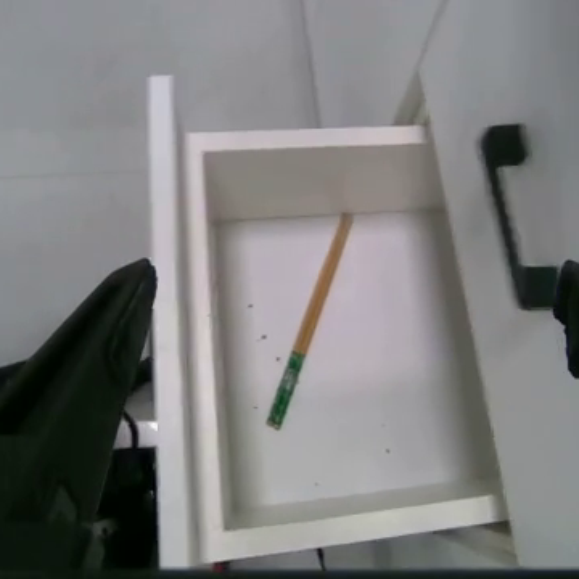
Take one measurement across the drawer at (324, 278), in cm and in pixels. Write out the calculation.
True span ≈ 31.6 cm
Edges: (319, 128), (333, 545)
Apparent span = √((333 - 319)² + (545 - 128)²) = 417 px
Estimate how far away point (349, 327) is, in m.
0.519
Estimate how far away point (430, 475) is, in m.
0.483
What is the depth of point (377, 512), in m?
0.352
